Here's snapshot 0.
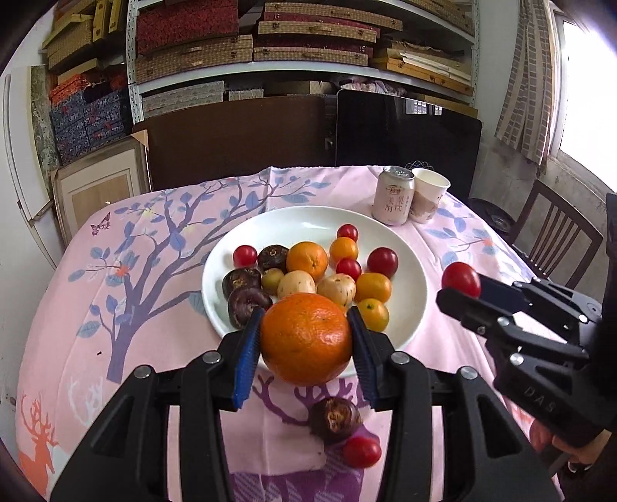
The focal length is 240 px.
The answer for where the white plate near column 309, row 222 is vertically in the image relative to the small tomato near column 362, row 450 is up.
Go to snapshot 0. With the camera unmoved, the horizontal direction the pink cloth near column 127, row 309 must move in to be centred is right.
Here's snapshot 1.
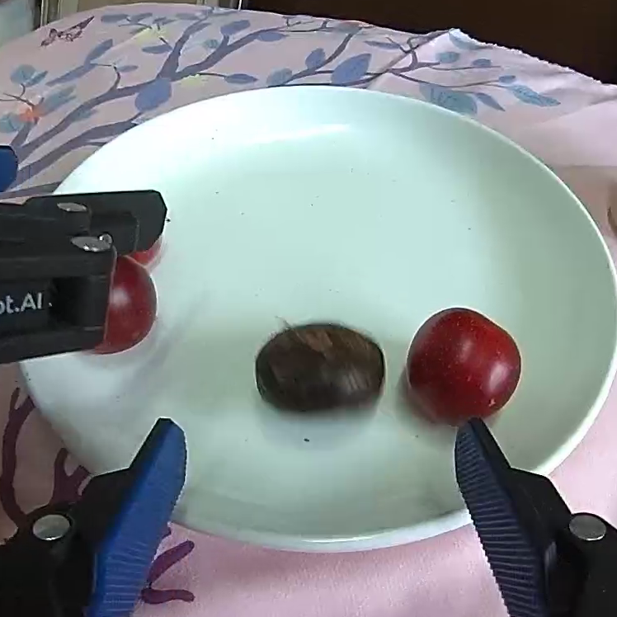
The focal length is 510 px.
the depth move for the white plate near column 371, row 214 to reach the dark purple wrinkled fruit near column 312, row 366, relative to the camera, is closer
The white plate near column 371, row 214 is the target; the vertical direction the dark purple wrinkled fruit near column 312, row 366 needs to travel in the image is up.
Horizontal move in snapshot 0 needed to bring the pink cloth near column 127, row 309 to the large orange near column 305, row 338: right.
